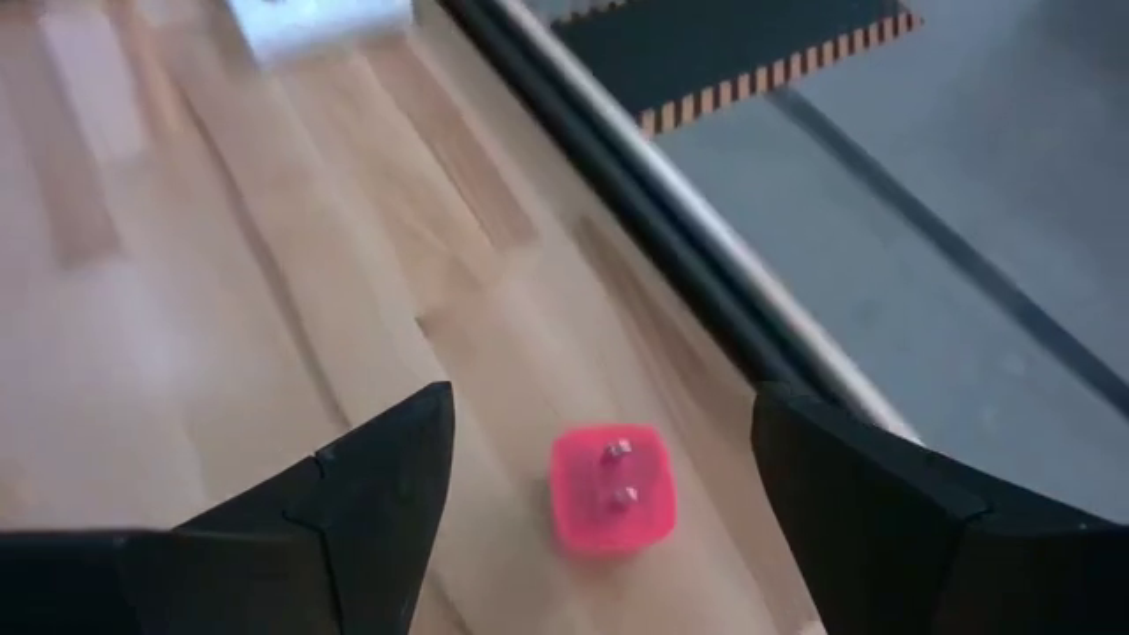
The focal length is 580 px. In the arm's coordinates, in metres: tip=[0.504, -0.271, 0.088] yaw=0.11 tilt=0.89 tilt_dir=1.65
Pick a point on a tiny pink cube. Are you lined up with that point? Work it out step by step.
Tiny pink cube: at (613, 491)
Going straight down, the gripper lands at: (594, 487)
Error right in the image ≈ 0.005 m
Error up in the image ≈ -0.002 m
Image right, in the arm's axes = (cos(yaw), sin(yaw)) = (cos(0.11), sin(0.11)) = (0.994, 0.110)
Image up, in the arm's axes = (-sin(yaw), cos(yaw)) = (-0.110, 0.994)
Move = error right × image right + error up × image up = 0.005 × (0.994, 0.110) + (-0.002) × (-0.110, 0.994) = (0.005, -0.001) m
Goal = tip + move = (0.504, -0.271) + (0.005, -0.001) = (0.509, -0.272) m
Length of the move = √(0.005² + (-0.001)²) = 0.005 m
Lined up (within 0.02 m)? 0.005 < 0.02, so yes
